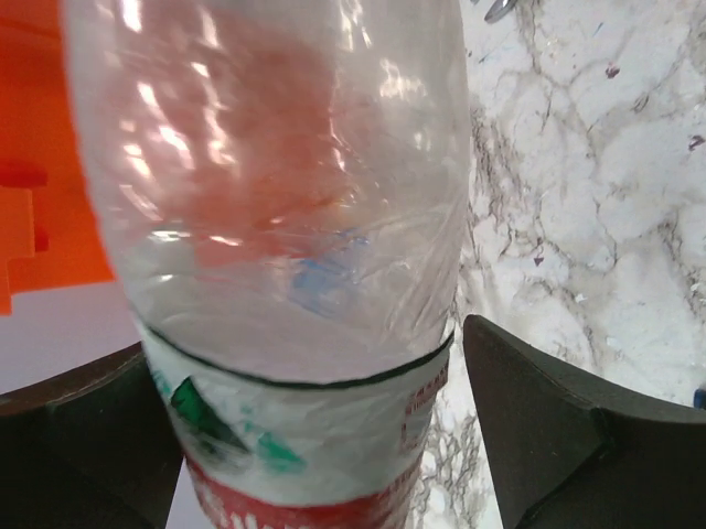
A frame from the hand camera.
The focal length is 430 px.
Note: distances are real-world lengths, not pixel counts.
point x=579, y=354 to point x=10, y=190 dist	46 cm.
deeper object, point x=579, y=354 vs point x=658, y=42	Point x=579, y=354.
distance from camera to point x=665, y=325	30 cm.
